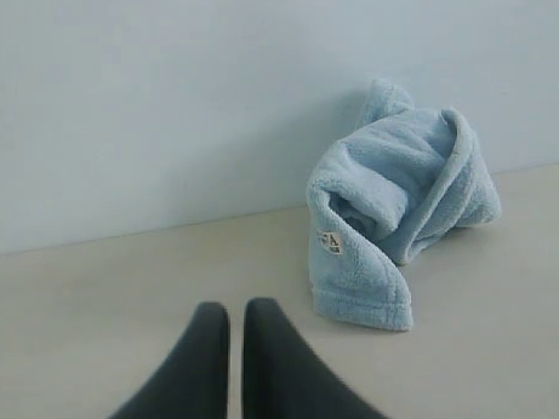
What's the depth to the towel near (394, 216) (cm)?
52.2 centimeters
Does the camera see point (195, 339) from a shorter distance than the small label near (331, 244)?
yep
Camera distance of point (43, 313) (cm)?
54.4 centimeters
How far from the camera would you say point (547, 139) is (cm)?
80.4 centimeters
At what distance from the camera does point (514, 1) appear (cm)?
70.6 centimeters
